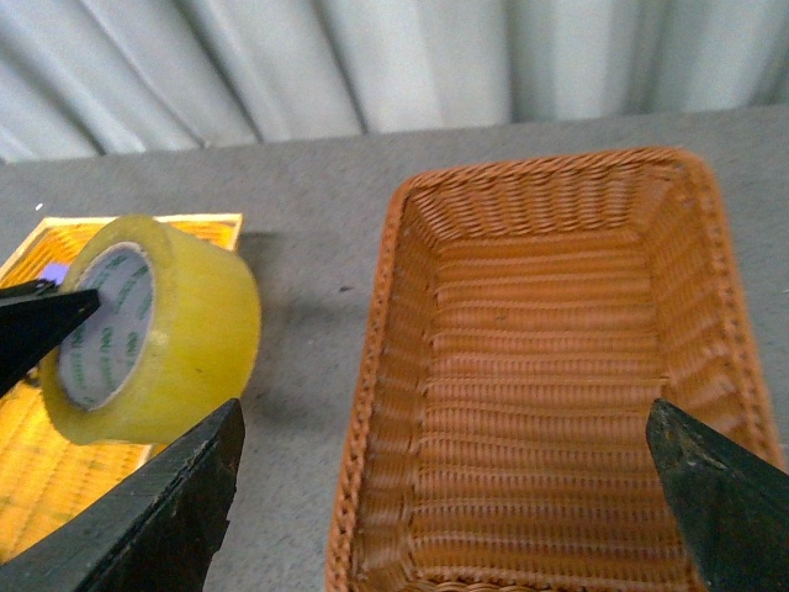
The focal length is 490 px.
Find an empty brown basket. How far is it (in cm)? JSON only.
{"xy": [556, 369], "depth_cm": 36.2}
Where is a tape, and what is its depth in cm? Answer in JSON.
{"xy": [185, 334], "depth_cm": 21.7}
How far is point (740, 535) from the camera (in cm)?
7.6
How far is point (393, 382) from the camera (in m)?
0.355
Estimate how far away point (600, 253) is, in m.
0.401
